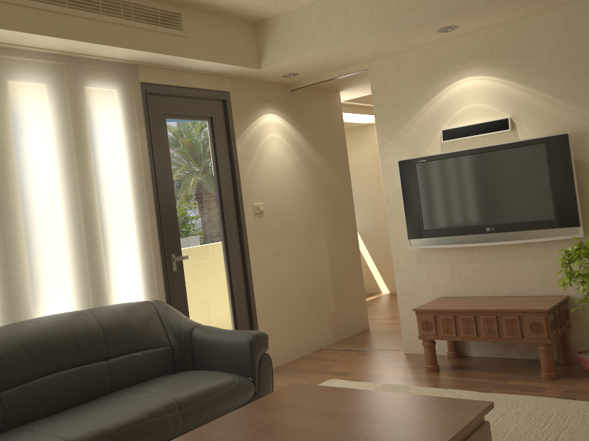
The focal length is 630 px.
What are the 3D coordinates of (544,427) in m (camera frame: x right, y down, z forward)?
(1.39, 1.15, 3.63)

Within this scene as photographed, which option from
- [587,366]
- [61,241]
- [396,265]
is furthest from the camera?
[396,265]

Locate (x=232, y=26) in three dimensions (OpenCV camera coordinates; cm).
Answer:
(-51, -160, 515)

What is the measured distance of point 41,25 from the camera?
3.73 metres

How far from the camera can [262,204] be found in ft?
18.7

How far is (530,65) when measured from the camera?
15.9ft

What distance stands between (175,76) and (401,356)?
3042mm

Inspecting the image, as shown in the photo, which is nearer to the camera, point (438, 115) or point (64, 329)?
point (64, 329)

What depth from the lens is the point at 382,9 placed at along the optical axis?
4654 mm

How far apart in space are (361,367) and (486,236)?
4.87 ft

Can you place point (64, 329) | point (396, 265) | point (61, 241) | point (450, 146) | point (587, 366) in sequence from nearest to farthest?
point (64, 329) → point (61, 241) → point (587, 366) → point (450, 146) → point (396, 265)

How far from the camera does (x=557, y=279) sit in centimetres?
487

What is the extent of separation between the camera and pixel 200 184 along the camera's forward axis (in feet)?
17.0

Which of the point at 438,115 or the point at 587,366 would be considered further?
the point at 438,115

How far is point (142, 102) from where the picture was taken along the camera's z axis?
468cm

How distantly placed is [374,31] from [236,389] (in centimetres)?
276

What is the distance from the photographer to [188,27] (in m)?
4.74

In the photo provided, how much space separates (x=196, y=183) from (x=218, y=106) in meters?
0.73

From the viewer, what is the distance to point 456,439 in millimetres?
2374

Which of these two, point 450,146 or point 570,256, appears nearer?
point 570,256

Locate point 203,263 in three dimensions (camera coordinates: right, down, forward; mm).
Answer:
(-740, 348, 5146)

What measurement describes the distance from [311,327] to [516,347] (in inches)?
74.5

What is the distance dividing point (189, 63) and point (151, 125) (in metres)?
0.57
